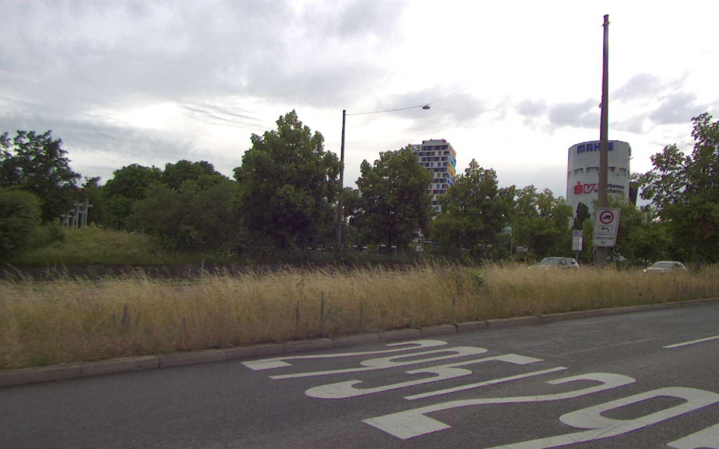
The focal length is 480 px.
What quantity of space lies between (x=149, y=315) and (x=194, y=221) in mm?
23702

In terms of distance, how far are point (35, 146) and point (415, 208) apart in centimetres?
4604

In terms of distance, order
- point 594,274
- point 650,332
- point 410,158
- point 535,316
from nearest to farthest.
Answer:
1. point 650,332
2. point 535,316
3. point 594,274
4. point 410,158

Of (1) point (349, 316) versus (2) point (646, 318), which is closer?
(1) point (349, 316)

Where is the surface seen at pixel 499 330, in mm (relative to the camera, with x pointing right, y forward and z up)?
(2938, 10227, -2157)

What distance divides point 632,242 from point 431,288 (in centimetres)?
6372

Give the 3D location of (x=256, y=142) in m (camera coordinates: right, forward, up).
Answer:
(-7.41, 34.37, 5.70)

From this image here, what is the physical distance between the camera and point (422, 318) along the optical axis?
10.4 metres

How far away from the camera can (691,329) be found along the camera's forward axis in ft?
34.1

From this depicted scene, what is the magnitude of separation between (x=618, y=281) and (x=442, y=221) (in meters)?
26.5

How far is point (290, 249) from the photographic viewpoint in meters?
34.1

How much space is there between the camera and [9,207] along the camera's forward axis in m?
25.0

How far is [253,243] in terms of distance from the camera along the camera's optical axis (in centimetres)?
3482

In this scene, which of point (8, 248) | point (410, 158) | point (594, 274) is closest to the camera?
point (594, 274)

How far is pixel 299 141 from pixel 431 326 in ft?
85.7

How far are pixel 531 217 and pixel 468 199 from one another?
29.3 ft

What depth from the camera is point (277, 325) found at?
8.26 meters

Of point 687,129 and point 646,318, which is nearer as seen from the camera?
point 646,318

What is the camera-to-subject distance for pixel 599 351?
7.93 meters

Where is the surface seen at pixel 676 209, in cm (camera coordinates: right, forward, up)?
(1544, 2424, 68)

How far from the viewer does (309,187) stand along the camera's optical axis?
33.0 metres

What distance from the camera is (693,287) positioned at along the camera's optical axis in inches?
730
